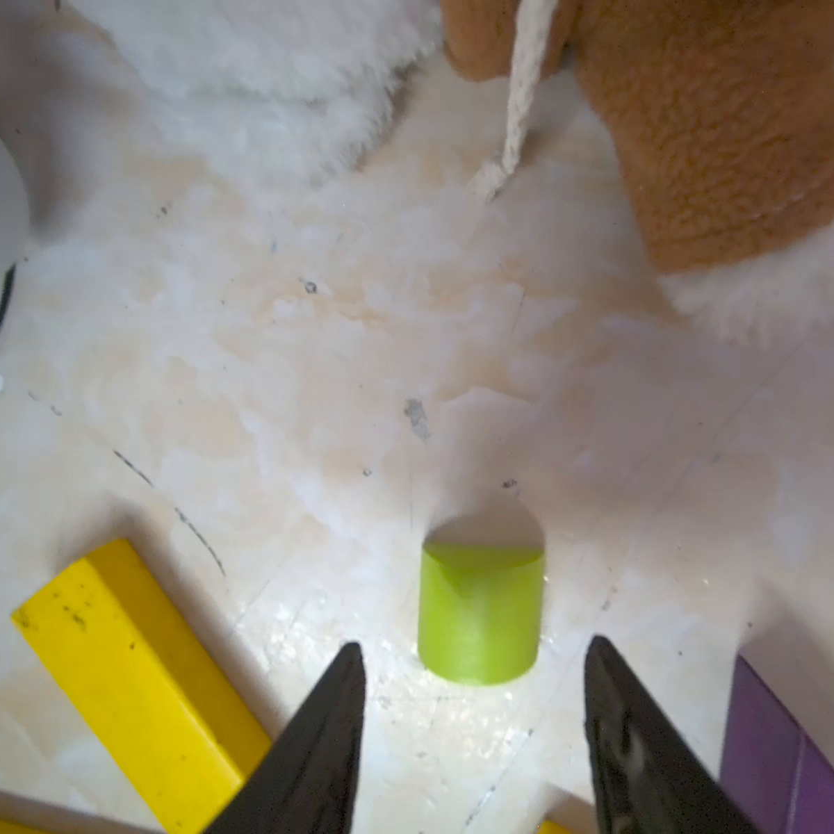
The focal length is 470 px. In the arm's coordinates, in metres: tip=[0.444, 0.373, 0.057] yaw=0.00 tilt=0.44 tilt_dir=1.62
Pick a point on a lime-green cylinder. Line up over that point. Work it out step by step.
Lime-green cylinder: at (478, 638)
Going straight down, the gripper lands at: (466, 622)
Error right in the image ≈ 0.003 m
Error up in the image ≈ -0.004 m
Image right, in the arm's axes = (cos(yaw), sin(yaw)) = (cos(0.00), sin(0.00)) = (1.000, 0.000)
Image up, in the arm's axes = (-sin(yaw), cos(yaw)) = (0.000, 1.000)
Move = error right × image right + error up × image up = 0.003 × (1.000, 0.000) + (-0.004) × (0.000, 1.000) = (0.003, -0.004) m
New position = tip + move = (0.444, 0.373) + (0.003, -0.004) = (0.447, 0.369) m
Distance to move = √(0.003² + (-0.004)²) = 0.005 m
Lined up to begin with (within 0.02 m)? 0.005 < 0.02, so yes
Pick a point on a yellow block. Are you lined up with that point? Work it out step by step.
Yellow block: at (103, 627)
Going straight down, the gripper lands at: (466, 622)
Error right in the image ≈ -0.103 m
Error up in the image ≈ -0.008 m
Image right, in the arm's axes = (cos(yaw), sin(yaw)) = (cos(0.00), sin(0.00)) = (1.000, 0.000)
Image up, in the arm's axes = (-sin(yaw), cos(yaw)) = (0.000, 1.000)
Move = error right × image right + error up × image up = -0.103 × (1.000, 0.000) + (-0.008) × (0.000, 1.000) = (-0.103, -0.008) m
New position = tip + move = (0.444, 0.373) + (-0.103, -0.008) = (0.341, 0.365) m
Distance to move = √((-0.103)² + (-0.008)²) = 0.103 m
Lined up (within 0.02 m)? 0.103 ≥ 0.02, so no
